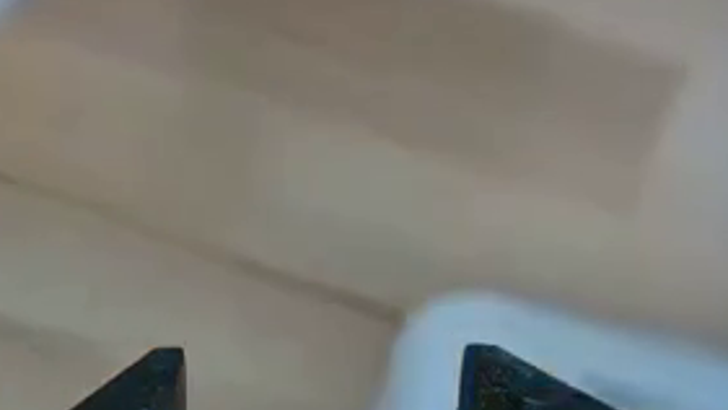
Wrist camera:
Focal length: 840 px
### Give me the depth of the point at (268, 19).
Around 9.5 inches

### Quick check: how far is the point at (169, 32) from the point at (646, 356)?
Around 6.6 inches

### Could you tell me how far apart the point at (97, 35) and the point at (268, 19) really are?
Around 2.0 inches

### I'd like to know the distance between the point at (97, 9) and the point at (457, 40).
Around 4.1 inches

